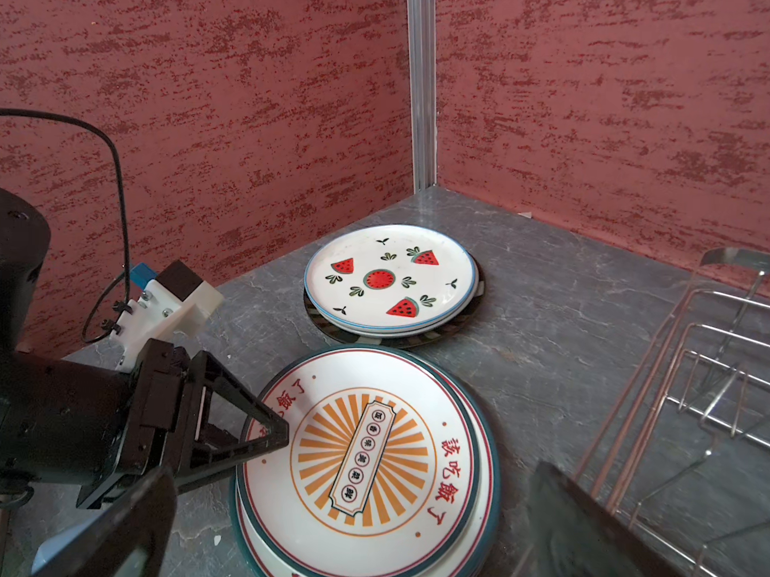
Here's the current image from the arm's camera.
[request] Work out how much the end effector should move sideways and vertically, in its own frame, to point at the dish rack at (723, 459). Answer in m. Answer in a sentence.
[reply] To center the dish rack at (723, 459) on the tool axis, the gripper moves 0.282 m right and 0.141 m down.
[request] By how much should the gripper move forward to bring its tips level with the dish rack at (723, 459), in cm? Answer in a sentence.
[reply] Only counting the approach direction, the dish rack at (723, 459) is forward of the fingertip plane by 11.7 cm.
